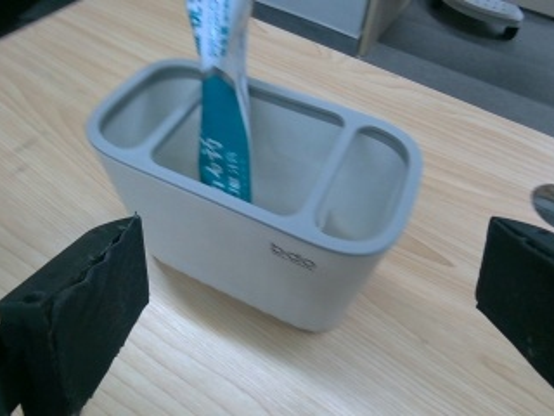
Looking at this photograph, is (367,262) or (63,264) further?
(367,262)

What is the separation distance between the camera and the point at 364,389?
0.716ft

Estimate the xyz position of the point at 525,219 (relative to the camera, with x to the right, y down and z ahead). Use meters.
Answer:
(0.197, 0.009, 0.295)

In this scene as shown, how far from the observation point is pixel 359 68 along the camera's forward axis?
0.396 meters

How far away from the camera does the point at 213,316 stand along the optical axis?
0.238 meters

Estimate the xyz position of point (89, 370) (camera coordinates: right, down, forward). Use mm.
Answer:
(-34, 30, 68)

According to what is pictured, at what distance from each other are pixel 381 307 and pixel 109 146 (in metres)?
0.189

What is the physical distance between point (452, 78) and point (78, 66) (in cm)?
136.3

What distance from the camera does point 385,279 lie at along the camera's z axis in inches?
10.19

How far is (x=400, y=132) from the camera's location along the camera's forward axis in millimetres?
177

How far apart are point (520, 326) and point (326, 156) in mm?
136

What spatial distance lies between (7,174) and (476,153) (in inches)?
15.47

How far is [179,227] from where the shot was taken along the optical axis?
0.191m

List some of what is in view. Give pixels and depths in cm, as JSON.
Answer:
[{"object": "toothpaste tube", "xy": [222, 111], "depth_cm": 17.0}, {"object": "grey three-compartment holder", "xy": [260, 234], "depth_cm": 15.6}]

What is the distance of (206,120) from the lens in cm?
17.3

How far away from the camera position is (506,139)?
1.135ft

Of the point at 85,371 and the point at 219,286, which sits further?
the point at 219,286

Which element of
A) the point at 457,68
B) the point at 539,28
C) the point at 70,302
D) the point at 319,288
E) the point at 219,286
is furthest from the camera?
the point at 539,28
